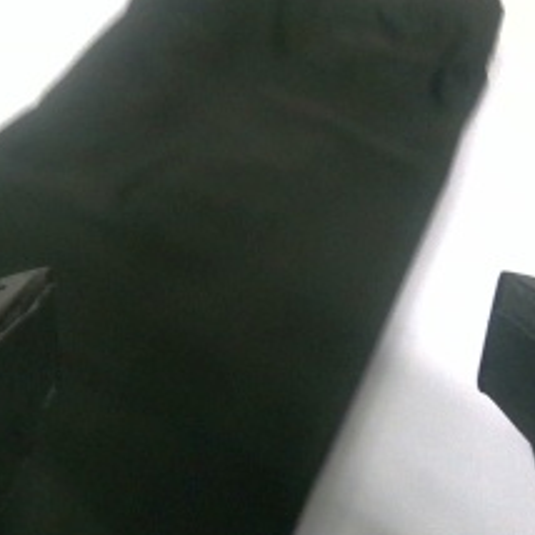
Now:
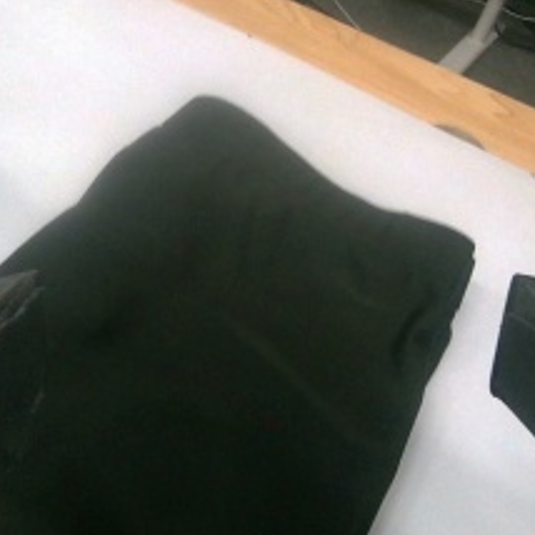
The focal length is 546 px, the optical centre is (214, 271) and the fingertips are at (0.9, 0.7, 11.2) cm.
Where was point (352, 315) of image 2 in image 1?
[390, 65]
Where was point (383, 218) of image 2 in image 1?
out of view
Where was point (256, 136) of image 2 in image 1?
out of view
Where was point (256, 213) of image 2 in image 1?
out of view
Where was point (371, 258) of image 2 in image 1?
[401, 16]
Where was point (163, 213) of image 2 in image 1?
[202, 11]
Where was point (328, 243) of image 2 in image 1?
[359, 12]
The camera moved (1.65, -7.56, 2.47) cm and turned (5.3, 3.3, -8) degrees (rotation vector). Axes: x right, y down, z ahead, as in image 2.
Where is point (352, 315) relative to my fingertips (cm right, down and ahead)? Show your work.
In image 1: (390, 65)
Lens distortion: small
Corrected for the turn = (390, 65) rotated by (-5.3, -3.3, 8) degrees = (374, 147)
Parallax in y = 147 - 315 = -168 px
Pixels from centre = 147 - 271 = -124 px
Depth = (focal length * move down - pixels from centre * move ahead) / parallax = (546 * (-7.56) - (-124) * 2.47) / (-168) = (-4127.76 - (-306.28)) / (-168) = -3821.48 / (-168) = 22.7 cm
Right of the camera = (x - centre x) * depth / focal length = (352 - 214) * 22.7 / 546 = 5.7 cm
Down from the camera = (y - centre y) * depth / focal length = (315 - 271) * 22.7 / 546 = 1.8 cm
Offset = (right, down, depth) - fingertips = (5.7, 1.8, 22.7) - (0.9, 0.7, 11.2) = (4.8, 1.1, 11.5) cm
If I closed now, would that point be between the fingertips? no
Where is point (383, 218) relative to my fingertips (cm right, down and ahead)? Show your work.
In image 1: out of view, so can't triangulate
Depth by eye: about 24.3 cm
Right of the camera = (x - centre x) * depth / focal length = (383 - 214) * 24.3 / 546 = 7.5 cm
Down from the camera = (y - centre y) * depth / focal length = (218 - 271) * 24.3 / 546 = -2.4 cm
Offset = (right, down, depth) - fingertips = (7.5, -2.4, 24.3) - (0.9, 0.7, 11.2) = (6.6, -3.1, 13.1) cm
If I closed now, would that point be between the fingertips? no
